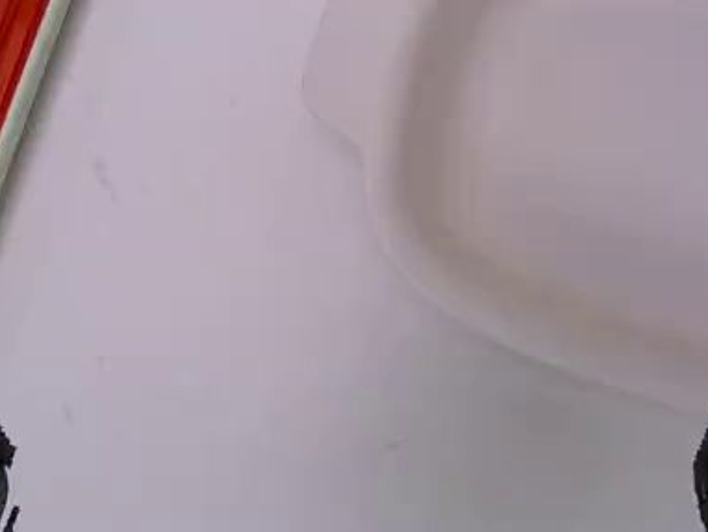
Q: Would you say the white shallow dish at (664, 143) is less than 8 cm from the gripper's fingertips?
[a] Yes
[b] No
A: [b] No
